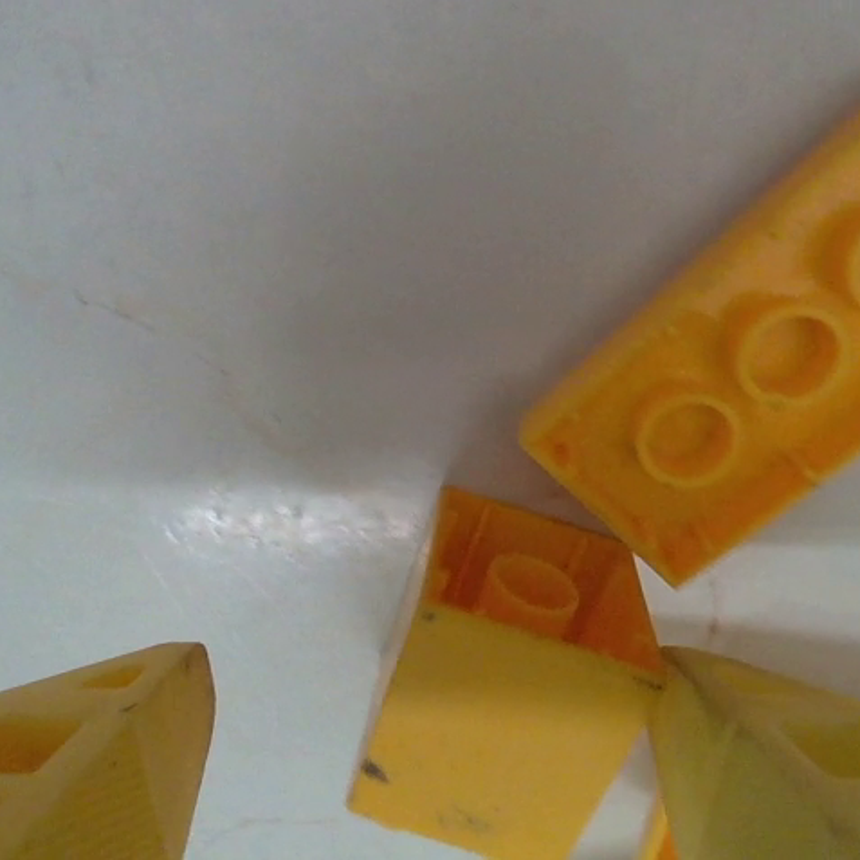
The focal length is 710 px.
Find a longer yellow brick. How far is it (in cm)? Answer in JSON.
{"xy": [768, 374], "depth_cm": 8.8}
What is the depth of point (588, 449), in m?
0.095
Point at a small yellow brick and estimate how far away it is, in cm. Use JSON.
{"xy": [507, 709], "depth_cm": 8.8}
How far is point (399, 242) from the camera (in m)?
0.099
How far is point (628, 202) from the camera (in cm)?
9.4
